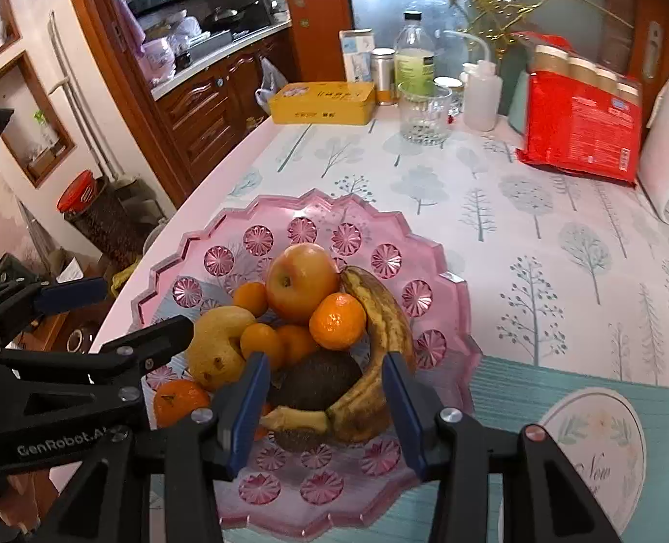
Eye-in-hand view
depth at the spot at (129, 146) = 36.5 inches
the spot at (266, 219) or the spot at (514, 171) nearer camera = The spot at (266, 219)
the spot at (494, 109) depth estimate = 15.9 inches
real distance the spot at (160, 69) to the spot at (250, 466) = 54.5 inches
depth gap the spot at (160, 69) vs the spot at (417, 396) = 30.7 inches
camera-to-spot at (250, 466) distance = 6.8 inches
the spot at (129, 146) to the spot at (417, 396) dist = 52.3 inches
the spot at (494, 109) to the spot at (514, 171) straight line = 5.4 inches
